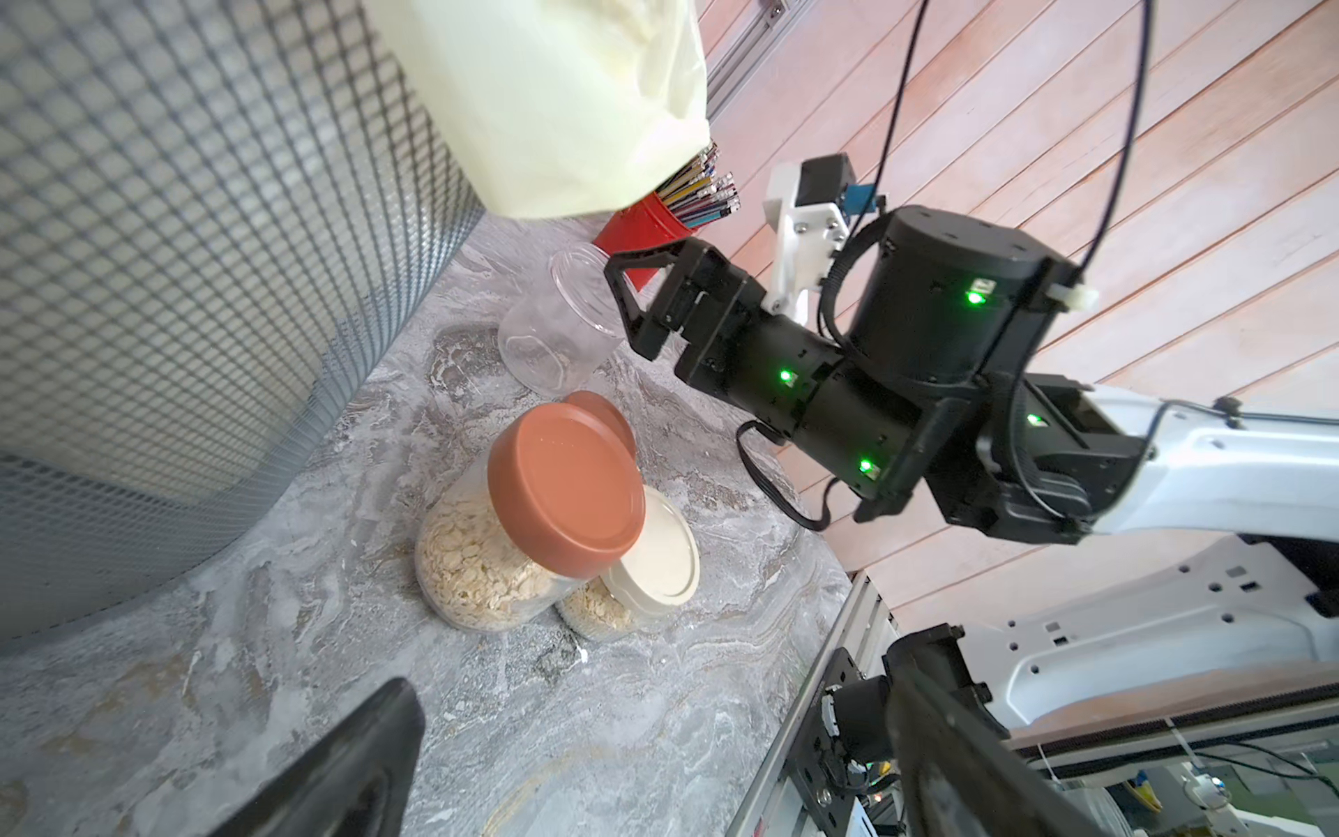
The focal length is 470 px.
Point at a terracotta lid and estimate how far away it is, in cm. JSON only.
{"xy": [565, 480], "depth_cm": 21.8}
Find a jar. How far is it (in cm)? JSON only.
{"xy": [541, 515], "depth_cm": 19.9}
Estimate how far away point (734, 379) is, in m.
0.268
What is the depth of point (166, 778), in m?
0.165
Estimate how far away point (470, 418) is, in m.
0.341
